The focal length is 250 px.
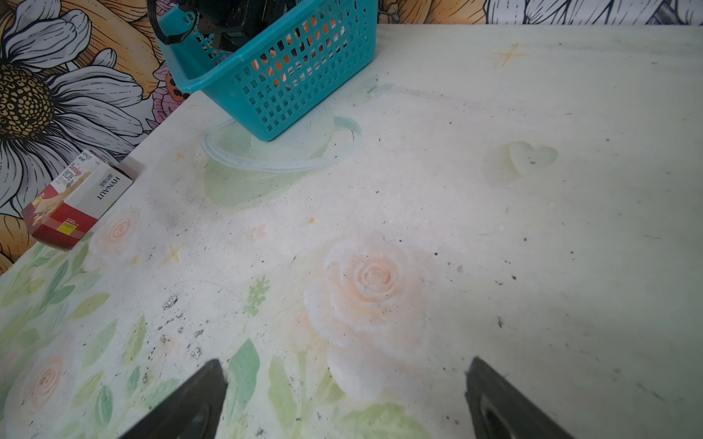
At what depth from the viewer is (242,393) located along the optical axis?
19.0cm

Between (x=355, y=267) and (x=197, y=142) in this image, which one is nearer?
(x=355, y=267)

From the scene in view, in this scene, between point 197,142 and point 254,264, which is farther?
point 197,142

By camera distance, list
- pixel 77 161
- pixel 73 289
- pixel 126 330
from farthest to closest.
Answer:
pixel 77 161 → pixel 73 289 → pixel 126 330

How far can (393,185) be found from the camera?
233 mm

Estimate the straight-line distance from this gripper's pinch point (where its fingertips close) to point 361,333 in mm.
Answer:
90

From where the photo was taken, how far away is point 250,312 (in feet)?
0.72

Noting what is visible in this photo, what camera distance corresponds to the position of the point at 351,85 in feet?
1.08

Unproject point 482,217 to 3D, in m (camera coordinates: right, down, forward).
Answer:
(0.107, -0.010, 0.191)

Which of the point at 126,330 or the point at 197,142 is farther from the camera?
the point at 197,142

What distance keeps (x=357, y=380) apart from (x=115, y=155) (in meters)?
0.61

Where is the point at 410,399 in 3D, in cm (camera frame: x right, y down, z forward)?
(4.1, 9.8, 15.4)

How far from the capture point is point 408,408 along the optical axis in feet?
0.50

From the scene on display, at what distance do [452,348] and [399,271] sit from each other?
2.34 inches

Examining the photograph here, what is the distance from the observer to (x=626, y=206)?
0.538ft

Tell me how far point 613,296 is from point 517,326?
2.17 inches

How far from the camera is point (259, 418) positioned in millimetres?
177

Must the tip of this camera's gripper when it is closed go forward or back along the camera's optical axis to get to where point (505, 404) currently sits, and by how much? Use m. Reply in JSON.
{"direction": "back", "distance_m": 0.026}

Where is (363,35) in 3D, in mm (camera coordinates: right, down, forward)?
(23, -225, 299)

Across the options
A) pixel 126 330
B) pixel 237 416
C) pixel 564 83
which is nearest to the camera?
pixel 237 416

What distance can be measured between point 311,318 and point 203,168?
0.921ft

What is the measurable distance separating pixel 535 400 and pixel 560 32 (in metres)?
0.33

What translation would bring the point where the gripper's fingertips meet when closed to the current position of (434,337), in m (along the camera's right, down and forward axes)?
(0.061, 0.016, 0.071)

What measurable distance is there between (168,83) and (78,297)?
415 millimetres

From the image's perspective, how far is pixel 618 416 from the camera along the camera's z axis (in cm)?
12.3

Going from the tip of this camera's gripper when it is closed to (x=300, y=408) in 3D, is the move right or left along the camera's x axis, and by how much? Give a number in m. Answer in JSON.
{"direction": "left", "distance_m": 0.030}

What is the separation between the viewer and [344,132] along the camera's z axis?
0.952ft
